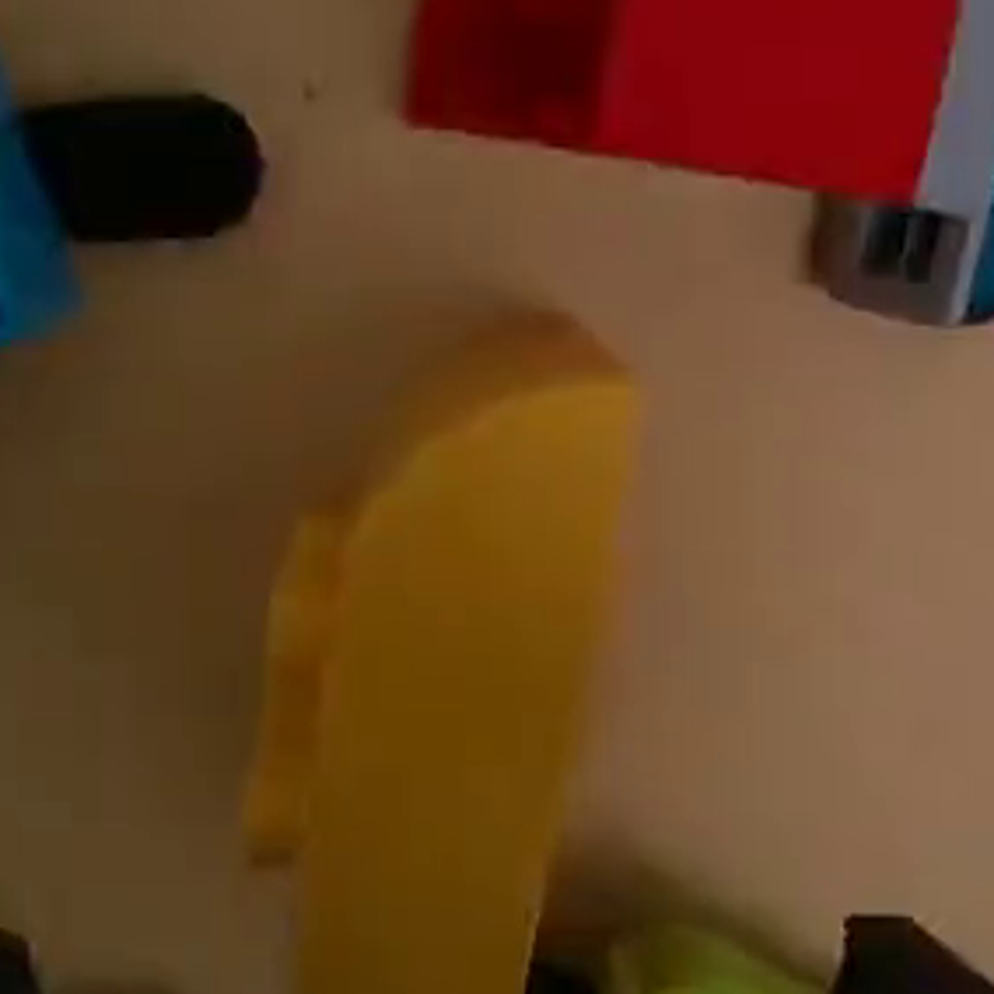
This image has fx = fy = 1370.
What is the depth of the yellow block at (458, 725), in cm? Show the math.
Real size ~ 2.5 cm
Endpoints: (264, 687), (580, 750)
Apparent size = sqrt((580 - 264)**2 + (750 - 687)**2) = 322 px
Distance from the camera = focal length * real size / apparent size = 1370 * 2.5 / 322 = 10.6 cm
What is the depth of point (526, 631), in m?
0.102
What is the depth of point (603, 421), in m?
0.098
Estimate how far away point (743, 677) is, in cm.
13.6
